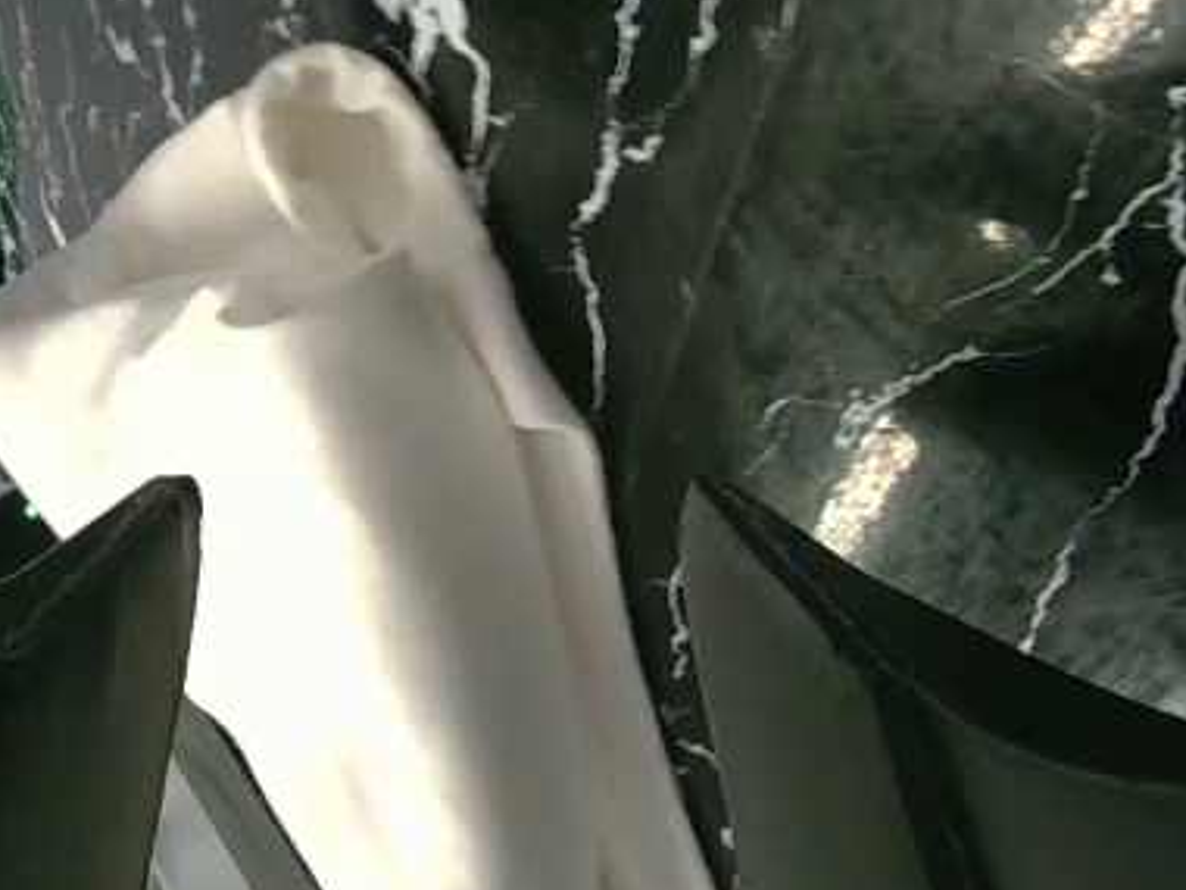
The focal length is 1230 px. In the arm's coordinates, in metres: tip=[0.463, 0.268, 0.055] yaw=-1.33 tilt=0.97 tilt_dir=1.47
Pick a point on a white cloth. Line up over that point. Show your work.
White cloth: pixel (285, 326)
Spot straight below the gripper: (702, 367)
Gap right in the picture ≈ -0.047 m
Gap up in the picture ≈ -0.001 m
Picture right, in the arm's axes = (cos(yaw), sin(yaw)) = (cos(-1.33), sin(-1.33)) = (0.238, -0.971)
Picture up, in the arm's axes = (-sin(yaw), cos(yaw)) = (0.971, 0.238)
Move = gap right × picture right + gap up × picture up = -0.047 × (0.238, -0.971) + (-0.001) × (0.971, 0.238) = (-0.012, 0.045) m
Goal = tip + move = (0.463, 0.268) + (-0.012, 0.045) = (0.451, 0.313) m
Distance to move = √((-0.012)² + 0.045²) = 0.047 m
Lined up to begin with (within 0.02 m)? 0.047 ≥ 0.02, so no
